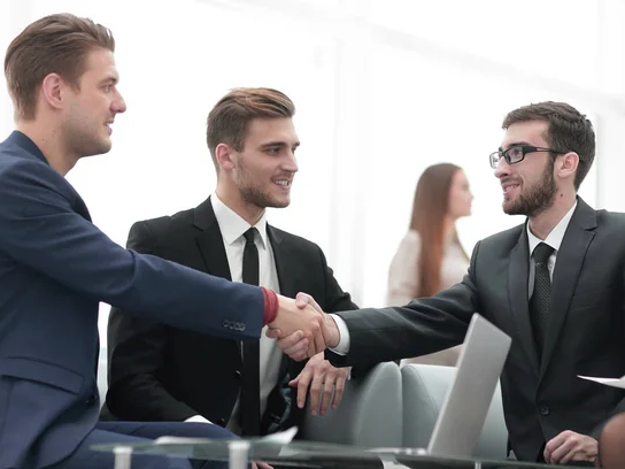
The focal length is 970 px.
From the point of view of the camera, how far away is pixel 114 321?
2.79m

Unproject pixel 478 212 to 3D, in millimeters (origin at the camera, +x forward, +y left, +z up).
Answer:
(6254, -1077, 145)

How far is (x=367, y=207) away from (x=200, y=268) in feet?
8.29

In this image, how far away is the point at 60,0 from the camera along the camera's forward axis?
409cm

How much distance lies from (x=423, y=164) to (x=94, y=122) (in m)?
3.68

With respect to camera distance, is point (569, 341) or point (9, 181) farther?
point (569, 341)

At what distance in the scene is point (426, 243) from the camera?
4.61 metres

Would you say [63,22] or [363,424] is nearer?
[63,22]

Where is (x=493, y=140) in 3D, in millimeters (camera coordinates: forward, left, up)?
(6359, -1193, 618)

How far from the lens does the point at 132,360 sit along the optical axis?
8.85 ft

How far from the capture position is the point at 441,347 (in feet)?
10.0

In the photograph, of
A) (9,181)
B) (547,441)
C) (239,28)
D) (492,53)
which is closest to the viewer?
(9,181)

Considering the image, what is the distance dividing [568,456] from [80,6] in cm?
285

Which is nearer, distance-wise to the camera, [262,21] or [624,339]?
[624,339]

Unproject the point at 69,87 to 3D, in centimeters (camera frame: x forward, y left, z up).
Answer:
(239, 60, 36)

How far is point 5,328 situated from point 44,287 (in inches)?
5.3

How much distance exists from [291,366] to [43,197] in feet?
3.65

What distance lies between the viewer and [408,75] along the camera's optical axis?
19.1ft

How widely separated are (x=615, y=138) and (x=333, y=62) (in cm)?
299

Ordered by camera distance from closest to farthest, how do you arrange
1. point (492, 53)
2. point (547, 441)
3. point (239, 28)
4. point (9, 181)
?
point (9, 181), point (547, 441), point (239, 28), point (492, 53)

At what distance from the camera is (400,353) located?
294 cm

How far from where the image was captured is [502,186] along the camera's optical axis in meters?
3.18

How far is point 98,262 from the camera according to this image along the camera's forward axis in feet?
7.21
